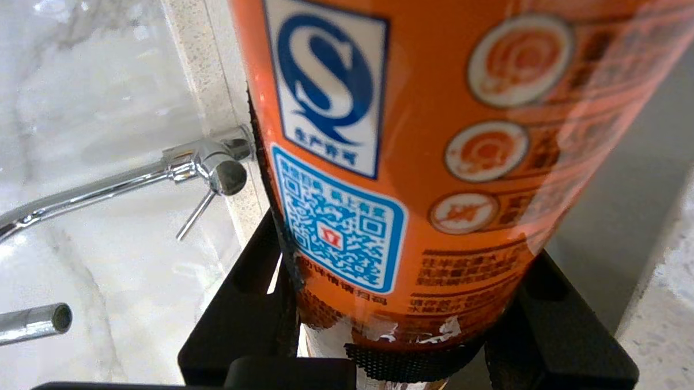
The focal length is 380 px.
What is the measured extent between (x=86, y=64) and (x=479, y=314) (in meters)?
0.510

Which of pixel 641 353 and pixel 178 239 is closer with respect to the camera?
pixel 641 353

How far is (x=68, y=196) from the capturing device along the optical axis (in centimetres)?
40.6

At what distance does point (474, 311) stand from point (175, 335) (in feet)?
2.262

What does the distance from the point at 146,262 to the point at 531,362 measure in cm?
59.4

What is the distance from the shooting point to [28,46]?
393 millimetres

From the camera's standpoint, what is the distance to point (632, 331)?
0.140 metres

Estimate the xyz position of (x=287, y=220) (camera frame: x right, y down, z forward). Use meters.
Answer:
(-0.010, 0.004, 0.061)

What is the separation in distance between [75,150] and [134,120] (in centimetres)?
7.4

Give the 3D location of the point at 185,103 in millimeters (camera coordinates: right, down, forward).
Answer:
(-212, -121, 496)

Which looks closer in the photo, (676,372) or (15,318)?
(676,372)

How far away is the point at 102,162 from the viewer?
0.470 meters

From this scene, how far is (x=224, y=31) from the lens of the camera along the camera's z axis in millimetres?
435

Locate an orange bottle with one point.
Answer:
(419, 162)

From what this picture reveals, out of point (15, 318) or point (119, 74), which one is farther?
point (119, 74)

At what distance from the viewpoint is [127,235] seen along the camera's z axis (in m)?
0.521

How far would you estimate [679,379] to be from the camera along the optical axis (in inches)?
5.31

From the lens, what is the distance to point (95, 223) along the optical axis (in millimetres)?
491
